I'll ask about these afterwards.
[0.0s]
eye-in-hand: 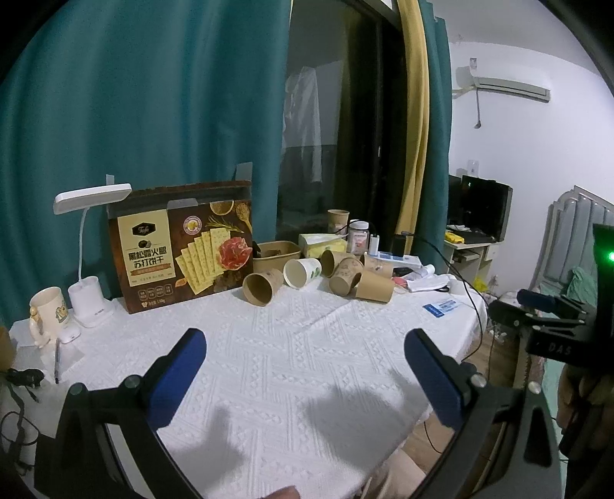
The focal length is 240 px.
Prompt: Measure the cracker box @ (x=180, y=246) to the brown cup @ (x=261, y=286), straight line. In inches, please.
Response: 7.9

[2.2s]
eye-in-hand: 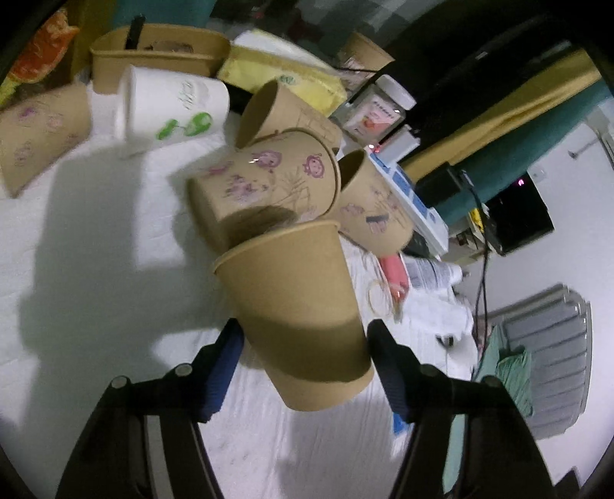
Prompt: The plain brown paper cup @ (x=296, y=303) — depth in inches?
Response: 3.7

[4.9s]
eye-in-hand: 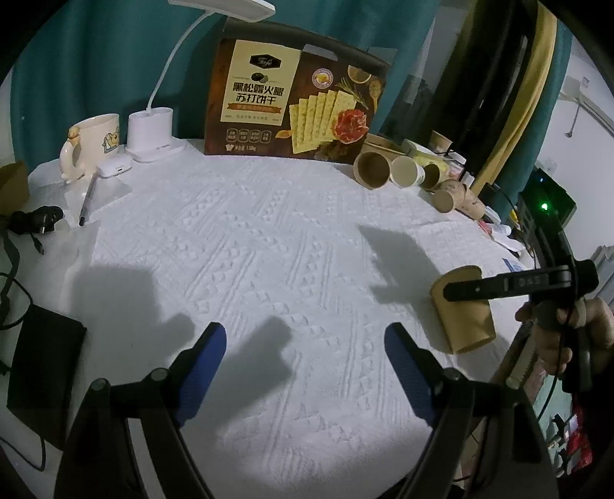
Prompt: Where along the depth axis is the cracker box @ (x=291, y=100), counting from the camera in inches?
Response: 13.6

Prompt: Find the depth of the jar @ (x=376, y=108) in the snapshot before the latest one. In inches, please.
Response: 11.1

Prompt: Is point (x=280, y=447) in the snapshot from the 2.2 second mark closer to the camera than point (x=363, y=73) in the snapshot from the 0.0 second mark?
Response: Yes

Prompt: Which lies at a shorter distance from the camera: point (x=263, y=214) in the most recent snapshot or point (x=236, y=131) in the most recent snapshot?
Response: point (x=263, y=214) in the most recent snapshot

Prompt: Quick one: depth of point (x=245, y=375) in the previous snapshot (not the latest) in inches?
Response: 5.3

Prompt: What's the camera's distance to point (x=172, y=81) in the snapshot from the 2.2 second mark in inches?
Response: 4.2

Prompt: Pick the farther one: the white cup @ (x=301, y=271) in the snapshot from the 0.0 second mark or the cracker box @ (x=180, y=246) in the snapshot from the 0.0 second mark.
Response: white cup

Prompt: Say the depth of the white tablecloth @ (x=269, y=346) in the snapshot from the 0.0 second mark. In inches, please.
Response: 15.4

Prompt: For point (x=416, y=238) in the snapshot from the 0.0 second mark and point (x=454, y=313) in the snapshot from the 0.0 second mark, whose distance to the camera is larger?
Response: point (x=416, y=238) in the snapshot from the 0.0 second mark

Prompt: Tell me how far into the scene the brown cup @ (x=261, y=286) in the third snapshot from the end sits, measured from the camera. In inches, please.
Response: 20.7

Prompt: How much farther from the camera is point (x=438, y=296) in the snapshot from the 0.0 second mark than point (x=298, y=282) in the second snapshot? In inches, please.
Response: 17.9

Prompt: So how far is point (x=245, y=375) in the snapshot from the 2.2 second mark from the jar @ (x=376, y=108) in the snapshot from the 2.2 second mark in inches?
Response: 14.3

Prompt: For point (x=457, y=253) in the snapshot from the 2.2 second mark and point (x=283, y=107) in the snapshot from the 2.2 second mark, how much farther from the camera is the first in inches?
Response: 39.8

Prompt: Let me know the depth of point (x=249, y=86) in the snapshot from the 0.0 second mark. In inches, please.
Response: 18.9

